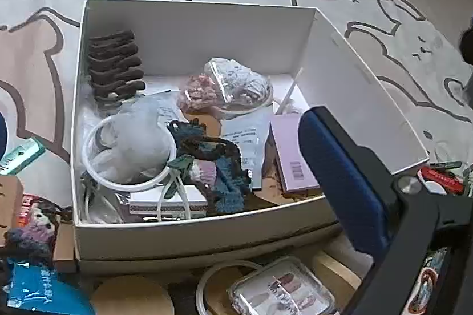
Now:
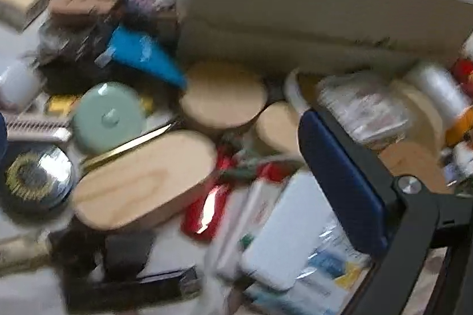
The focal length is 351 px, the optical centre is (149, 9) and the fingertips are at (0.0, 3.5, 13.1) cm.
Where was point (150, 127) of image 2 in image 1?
out of view
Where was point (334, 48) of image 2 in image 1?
[244, 250]
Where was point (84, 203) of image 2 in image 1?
out of view
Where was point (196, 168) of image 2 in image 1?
out of view
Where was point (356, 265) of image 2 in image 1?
out of view
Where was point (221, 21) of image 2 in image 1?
[117, 257]
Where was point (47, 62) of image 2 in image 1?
out of view
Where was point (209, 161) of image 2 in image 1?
out of view
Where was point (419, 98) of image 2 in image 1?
[342, 270]
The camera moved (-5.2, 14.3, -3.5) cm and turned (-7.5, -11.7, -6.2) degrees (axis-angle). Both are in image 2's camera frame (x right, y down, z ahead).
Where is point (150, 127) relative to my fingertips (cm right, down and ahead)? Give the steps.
In image 1: out of view, so can't triangulate
Depth: about 25.1 cm
Right of the camera: about 0.1 cm
Down from the camera: about 8.7 cm
Offset = (right, down, depth) - fingertips = (0.1, 8.7, 25.1) - (0.0, 3.5, 13.1) = (0.1, 5.2, 12.0) cm
Between the fingers? no
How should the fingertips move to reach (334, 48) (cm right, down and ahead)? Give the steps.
In image 1: (244, 250)
Lens distortion: too large to triangulate
Depth: about 27.0 cm
Right of the camera: about 15.9 cm
Down from the camera: about 3.3 cm
Offset = (right, down, depth) - fingertips = (15.9, 3.3, 27.0) - (0.0, 3.5, 13.1) = (15.9, -0.2, 13.9) cm
Between the fingers? no
